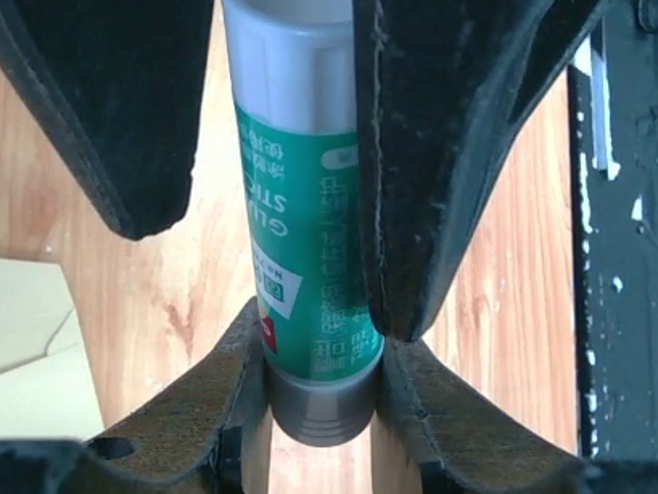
1. What is the direct line distance between point (x=65, y=0) and point (x=610, y=197)? [cm] Round it.
36 cm
2. What's the depth of point (x=576, y=155) in this frame? [cm] Round it.
37 cm
3. How far into the scene is point (x=185, y=385), counting from the camera? [cm] Round it.
10 cm
4. What distance separates point (x=230, y=488) from the camera? [cm] Round it.
7 cm
5. Point (x=21, y=258) and point (x=576, y=155): distance? [cm] Round it.
28 cm
6. Given 70 cm, is point (x=84, y=284) nearer the camera than that?
yes
7. the depth at point (x=21, y=258)? [cm] Round it.
28 cm
